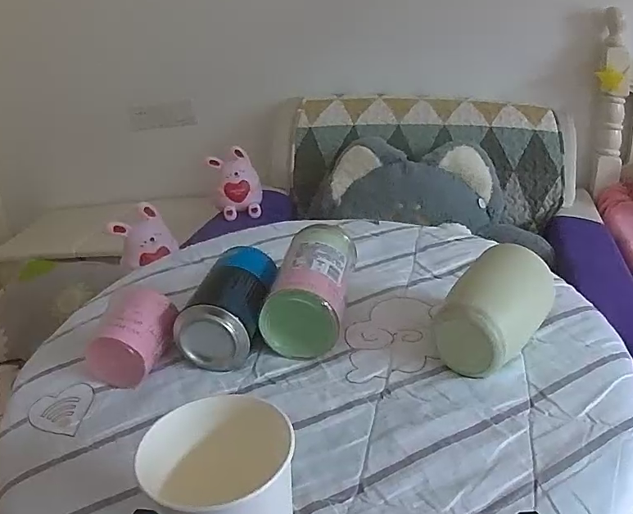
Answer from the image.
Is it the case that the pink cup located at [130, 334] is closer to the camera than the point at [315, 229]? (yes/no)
Yes.
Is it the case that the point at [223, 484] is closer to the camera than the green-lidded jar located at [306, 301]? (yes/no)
Yes.
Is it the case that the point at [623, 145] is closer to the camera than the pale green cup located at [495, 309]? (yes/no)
No.
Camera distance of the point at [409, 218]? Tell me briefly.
The point at [409, 218] sits 1.068 meters from the camera.
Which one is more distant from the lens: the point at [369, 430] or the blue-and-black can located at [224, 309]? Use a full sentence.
Of the two, the point at [369, 430] and the blue-and-black can located at [224, 309], the farther is the blue-and-black can located at [224, 309].
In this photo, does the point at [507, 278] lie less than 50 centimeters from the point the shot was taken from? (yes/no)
Yes.
